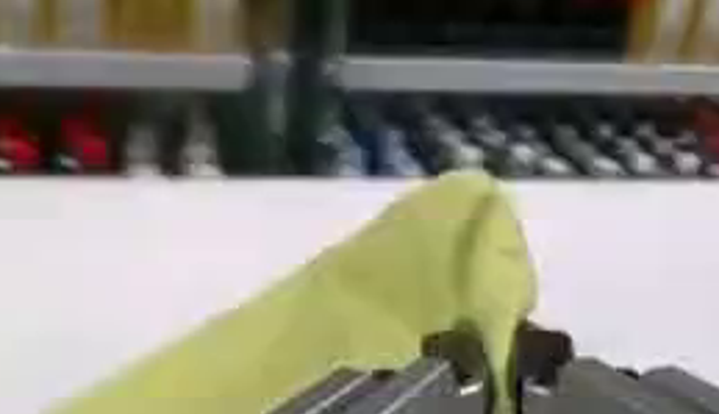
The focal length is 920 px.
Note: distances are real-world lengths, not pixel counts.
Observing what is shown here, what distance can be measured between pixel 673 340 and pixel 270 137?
64.9 cm

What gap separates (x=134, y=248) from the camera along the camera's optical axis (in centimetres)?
51.3

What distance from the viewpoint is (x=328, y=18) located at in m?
1.00

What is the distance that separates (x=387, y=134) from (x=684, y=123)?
0.49 m

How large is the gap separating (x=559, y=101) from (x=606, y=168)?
223mm

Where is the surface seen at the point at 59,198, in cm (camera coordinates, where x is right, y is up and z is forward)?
(-17.5, 0.6, 56.0)

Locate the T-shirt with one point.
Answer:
[245, 401]

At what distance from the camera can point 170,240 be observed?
0.53 m

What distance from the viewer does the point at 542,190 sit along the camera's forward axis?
64.9 cm

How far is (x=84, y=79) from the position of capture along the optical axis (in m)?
1.04

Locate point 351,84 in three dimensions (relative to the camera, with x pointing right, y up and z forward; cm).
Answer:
(-0.8, 15.0, 111.2)

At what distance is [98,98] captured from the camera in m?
1.22

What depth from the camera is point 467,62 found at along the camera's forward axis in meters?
1.14

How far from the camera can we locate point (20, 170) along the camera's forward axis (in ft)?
3.53
